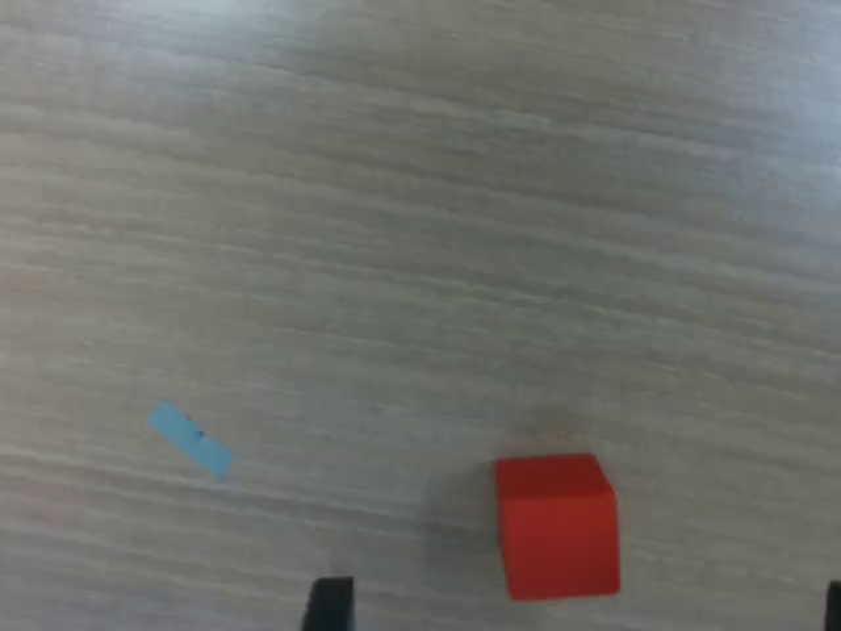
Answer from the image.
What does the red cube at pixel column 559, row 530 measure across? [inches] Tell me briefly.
Probably around 1.0 in.

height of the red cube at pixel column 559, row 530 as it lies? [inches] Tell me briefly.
Its top is 1.0 in up.

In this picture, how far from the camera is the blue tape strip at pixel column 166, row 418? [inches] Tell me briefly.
It's roughly 8.0 in from the lens.

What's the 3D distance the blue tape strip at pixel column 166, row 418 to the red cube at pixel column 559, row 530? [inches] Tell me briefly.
roughly 3.9 in

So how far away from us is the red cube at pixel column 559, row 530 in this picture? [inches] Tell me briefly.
It's about 7.1 in away.

